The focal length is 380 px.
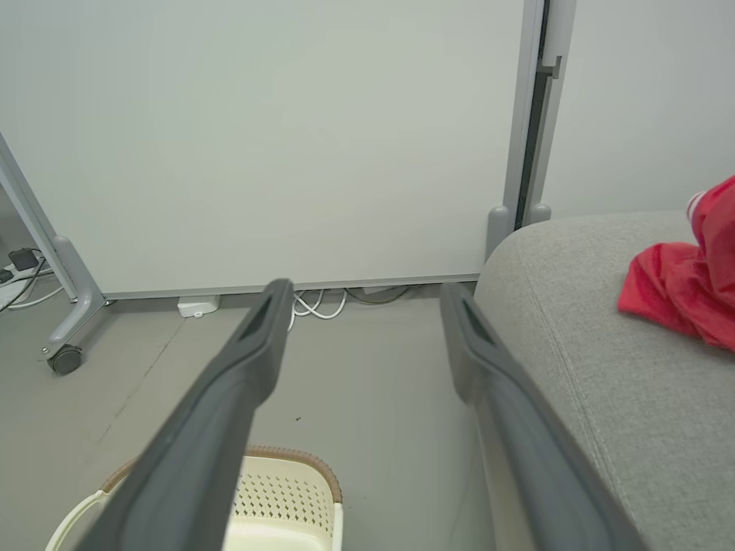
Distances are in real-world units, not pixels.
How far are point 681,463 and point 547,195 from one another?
0.60 m

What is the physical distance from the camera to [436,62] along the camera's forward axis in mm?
593

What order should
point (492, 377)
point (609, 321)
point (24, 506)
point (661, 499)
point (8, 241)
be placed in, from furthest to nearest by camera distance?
point (8, 241) → point (24, 506) → point (609, 321) → point (661, 499) → point (492, 377)

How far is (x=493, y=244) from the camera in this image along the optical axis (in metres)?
0.78

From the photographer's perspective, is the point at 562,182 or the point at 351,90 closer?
the point at 351,90

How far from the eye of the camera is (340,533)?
0.35 m

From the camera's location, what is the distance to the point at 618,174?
68.3 centimetres

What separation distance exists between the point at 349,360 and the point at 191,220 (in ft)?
1.44

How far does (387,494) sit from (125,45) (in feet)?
2.68

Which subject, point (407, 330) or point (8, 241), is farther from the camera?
point (8, 241)

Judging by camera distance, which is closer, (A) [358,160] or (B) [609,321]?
(B) [609,321]

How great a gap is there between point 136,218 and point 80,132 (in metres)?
0.18

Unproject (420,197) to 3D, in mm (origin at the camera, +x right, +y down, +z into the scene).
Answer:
(103, -152, 729)

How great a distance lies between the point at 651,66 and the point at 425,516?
77.0cm

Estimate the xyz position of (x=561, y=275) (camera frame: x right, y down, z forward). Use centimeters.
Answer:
(19.1, 0.0, 36.7)

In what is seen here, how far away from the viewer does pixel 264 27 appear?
1.882ft

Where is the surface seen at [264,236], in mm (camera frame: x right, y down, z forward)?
(-218, -83, 792)

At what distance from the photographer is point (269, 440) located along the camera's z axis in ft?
2.07

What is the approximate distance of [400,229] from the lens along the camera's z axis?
773 mm

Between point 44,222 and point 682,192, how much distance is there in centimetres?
131.6

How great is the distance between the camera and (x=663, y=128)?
628 mm

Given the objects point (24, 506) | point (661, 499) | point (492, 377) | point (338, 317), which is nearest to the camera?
point (492, 377)

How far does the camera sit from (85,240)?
81.8cm
